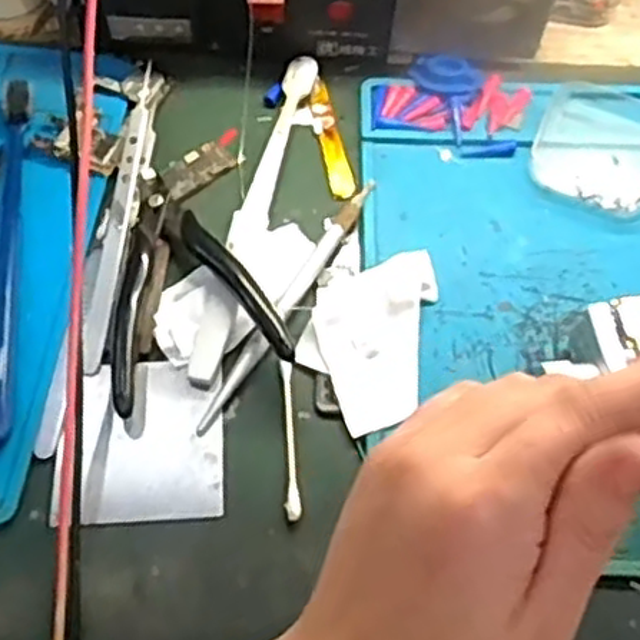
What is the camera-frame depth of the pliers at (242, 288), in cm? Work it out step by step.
Opposite edges: (167, 190), (122, 418)
True size across the line of sight ≈ 10.2 cm
Size in pixels = √((167 - 122)² + (418 - 190)²) = 232 px
Focal length ≈ 880 px
Depth = focal length · true size / size in pixels = 880 · 10.2 / 232 = 38.7 cm
